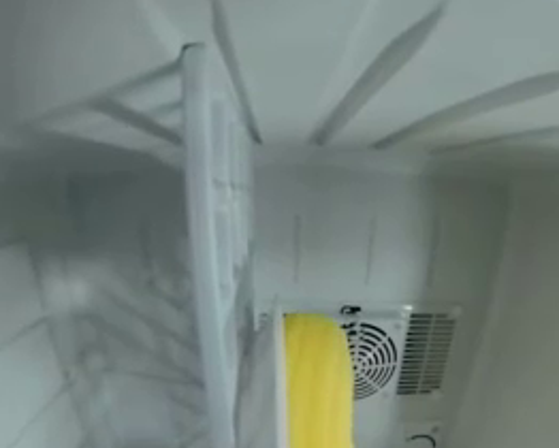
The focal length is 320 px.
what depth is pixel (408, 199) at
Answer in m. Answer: It's about 0.251 metres away.
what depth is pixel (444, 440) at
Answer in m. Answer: It's about 0.270 metres away.
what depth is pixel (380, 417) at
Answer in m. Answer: It's about 0.270 metres away.
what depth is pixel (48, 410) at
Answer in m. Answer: It's about 0.193 metres away.
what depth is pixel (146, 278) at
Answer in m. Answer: It's about 0.258 metres away.
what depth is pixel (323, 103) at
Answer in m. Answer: It's about 0.125 metres away.
